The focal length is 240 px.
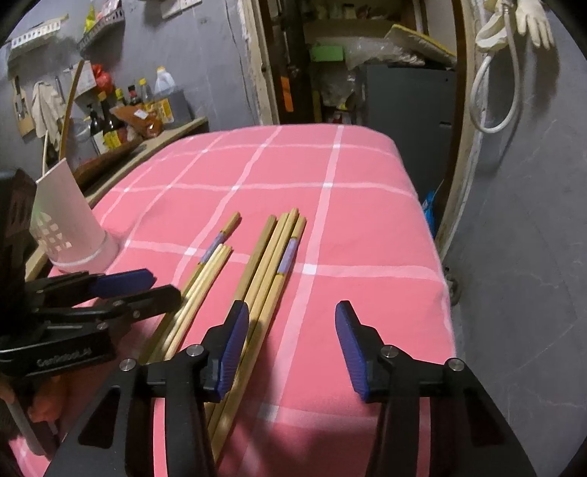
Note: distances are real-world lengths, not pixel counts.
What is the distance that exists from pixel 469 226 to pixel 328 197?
872mm

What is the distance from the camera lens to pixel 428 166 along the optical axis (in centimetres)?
102.7

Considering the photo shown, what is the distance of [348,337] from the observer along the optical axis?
0.309ft

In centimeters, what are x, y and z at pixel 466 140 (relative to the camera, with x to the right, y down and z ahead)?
(59.9, -34.4, 59.3)

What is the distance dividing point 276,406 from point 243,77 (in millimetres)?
836

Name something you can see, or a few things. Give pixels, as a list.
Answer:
- holder (70, 228)

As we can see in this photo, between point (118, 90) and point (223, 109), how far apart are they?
20.96 inches

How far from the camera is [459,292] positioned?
2.710 ft

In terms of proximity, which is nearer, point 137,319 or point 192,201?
point 137,319

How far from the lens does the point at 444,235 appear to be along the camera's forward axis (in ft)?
2.856

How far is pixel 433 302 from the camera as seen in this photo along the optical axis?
0.132 metres

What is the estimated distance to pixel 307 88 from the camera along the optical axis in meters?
1.321

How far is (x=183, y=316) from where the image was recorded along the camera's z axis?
0.479ft

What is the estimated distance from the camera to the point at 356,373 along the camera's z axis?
76mm

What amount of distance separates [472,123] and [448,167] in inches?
10.30

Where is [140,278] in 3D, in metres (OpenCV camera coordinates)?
(-0.129, 0.033, 0.166)

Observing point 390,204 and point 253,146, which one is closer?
point 390,204
